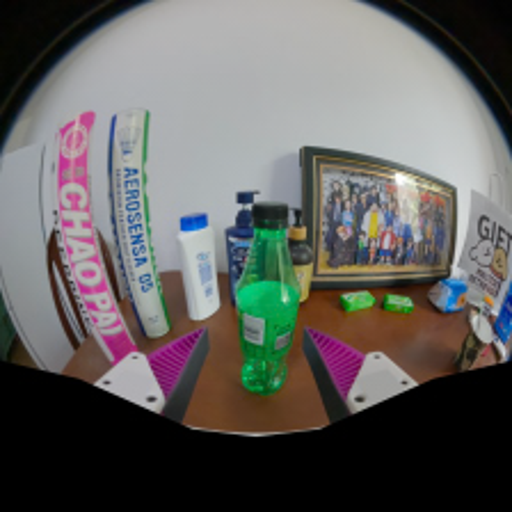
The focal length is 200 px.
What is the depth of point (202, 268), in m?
0.354
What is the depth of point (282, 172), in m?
0.480
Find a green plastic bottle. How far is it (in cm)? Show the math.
Location: (268, 289)
Edge pixels: (236, 298), (298, 298)
Size in pixels = 298 − 236 = 62 px
Actual size ≈ 5.6 cm
Distance = focal length × actual size ÷ size in pixels = 200 × 5.6 ÷ 62 = 18.1 cm
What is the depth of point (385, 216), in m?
0.448
